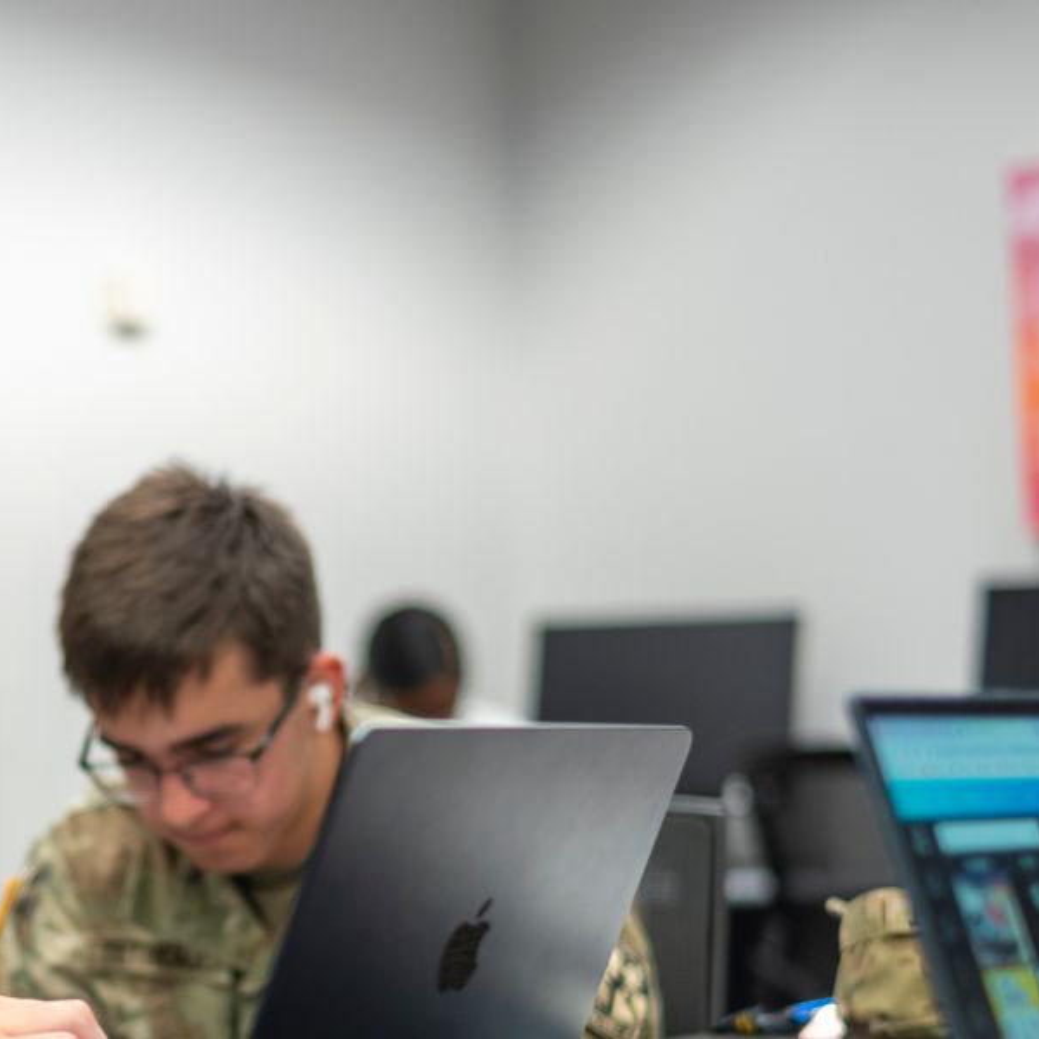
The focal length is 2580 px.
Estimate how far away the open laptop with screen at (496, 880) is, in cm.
146.2
